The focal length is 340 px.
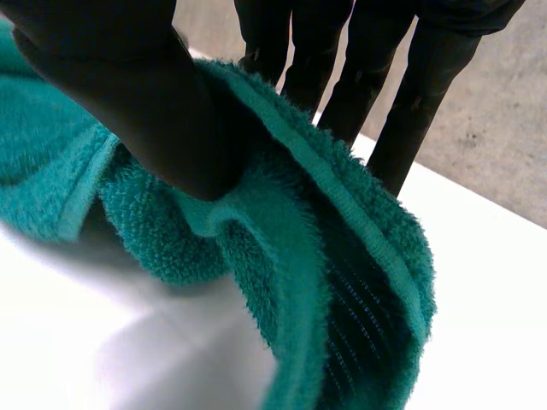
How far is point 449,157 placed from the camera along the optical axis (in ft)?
1.826

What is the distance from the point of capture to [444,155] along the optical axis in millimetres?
560

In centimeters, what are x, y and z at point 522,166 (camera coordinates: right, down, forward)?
(38.1, -5.5, 50.4)

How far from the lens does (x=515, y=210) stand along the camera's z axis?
1.711ft

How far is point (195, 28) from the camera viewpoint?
2.589 ft

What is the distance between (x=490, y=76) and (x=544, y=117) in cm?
9.4

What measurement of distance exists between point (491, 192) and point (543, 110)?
0.134 m

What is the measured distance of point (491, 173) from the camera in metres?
0.528

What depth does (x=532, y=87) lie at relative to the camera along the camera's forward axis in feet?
1.558

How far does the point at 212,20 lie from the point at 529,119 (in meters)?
0.645

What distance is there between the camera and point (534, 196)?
0.504 metres

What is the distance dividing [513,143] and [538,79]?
9.2 centimetres

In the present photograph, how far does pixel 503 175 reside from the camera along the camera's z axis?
0.519 meters

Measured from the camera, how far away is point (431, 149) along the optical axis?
0.568 meters

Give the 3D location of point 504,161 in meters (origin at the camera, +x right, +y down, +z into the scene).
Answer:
(0.361, -0.062, 0.515)

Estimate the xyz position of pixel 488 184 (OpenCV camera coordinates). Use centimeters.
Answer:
(34.8, -2.8, 53.4)

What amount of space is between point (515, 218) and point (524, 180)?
65 millimetres

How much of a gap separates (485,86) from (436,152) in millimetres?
118
